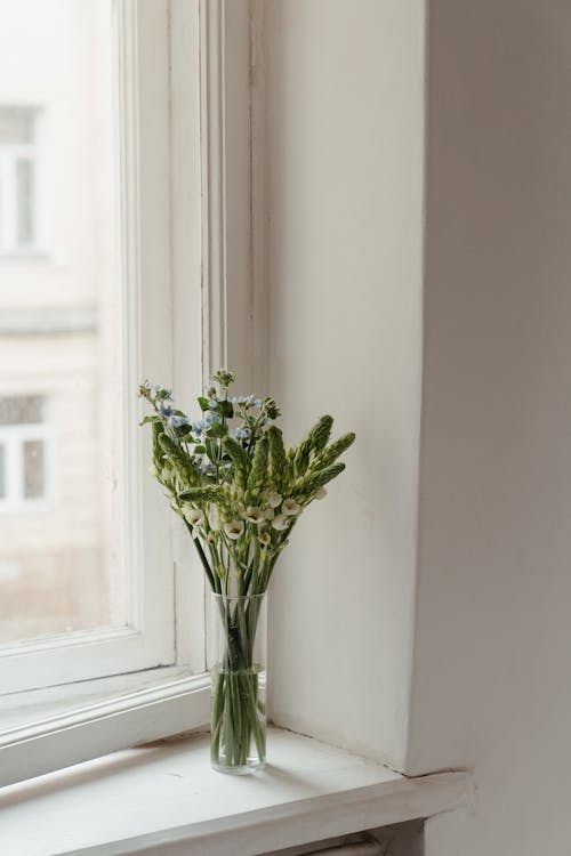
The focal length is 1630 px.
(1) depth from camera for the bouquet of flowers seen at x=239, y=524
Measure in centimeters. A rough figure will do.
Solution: About 179 cm.
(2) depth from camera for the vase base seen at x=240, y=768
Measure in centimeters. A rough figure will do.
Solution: About 188 cm.
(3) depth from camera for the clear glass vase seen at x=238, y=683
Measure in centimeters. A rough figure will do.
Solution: About 186 cm.
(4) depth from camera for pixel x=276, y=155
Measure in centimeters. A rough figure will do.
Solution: About 202 cm.
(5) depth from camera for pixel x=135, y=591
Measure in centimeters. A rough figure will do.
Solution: About 206 cm.
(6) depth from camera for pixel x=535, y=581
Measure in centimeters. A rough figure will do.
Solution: About 198 cm.
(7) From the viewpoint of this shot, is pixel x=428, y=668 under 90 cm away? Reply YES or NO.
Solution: NO.
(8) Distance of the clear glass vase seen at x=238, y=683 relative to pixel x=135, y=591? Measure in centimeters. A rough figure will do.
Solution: About 26 cm.
